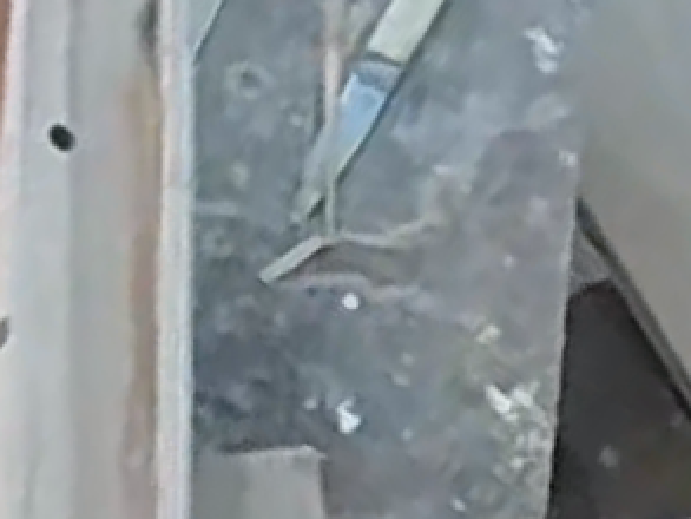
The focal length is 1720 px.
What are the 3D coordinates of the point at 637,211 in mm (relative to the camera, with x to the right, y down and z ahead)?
(205, -34, 1197)

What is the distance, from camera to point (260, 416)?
1.865 ft

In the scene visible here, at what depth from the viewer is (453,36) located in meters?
0.655

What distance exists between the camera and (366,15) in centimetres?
65.6

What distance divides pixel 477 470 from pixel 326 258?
9.5cm

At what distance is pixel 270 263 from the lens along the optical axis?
23.59 inches

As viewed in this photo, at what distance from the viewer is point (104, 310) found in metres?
0.460

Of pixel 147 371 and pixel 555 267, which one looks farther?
pixel 555 267

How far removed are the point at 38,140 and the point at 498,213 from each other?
7.56 inches

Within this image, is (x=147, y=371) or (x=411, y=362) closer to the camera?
(x=147, y=371)

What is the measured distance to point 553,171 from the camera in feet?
2.020

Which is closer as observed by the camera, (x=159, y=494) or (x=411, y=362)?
(x=159, y=494)

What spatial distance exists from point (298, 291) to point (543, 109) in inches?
4.66

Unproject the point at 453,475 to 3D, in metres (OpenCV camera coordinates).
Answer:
(0.035, 0.070, 0.556)

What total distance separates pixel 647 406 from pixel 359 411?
101.3 cm

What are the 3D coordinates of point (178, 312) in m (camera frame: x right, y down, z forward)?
(-0.046, 0.014, 0.473)

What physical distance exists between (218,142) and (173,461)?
0.203 meters

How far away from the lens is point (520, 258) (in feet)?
1.975

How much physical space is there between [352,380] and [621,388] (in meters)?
0.996

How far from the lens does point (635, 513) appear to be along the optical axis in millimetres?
1511

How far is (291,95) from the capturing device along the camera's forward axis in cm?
63.5
